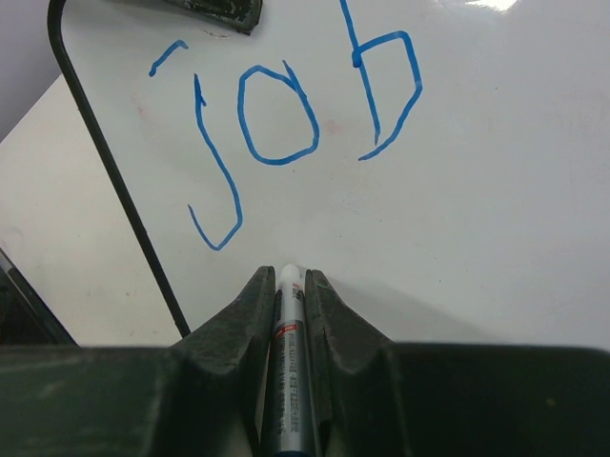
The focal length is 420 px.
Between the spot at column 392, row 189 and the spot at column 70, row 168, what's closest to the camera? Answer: the spot at column 392, row 189
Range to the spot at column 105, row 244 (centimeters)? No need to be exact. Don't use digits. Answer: forty-one centimetres
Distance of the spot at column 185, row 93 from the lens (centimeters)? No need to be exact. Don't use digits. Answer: seventeen centimetres
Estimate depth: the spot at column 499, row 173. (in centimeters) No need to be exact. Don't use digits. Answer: sixteen centimetres
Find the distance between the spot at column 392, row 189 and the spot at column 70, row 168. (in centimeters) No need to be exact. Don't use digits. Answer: forty-four centimetres
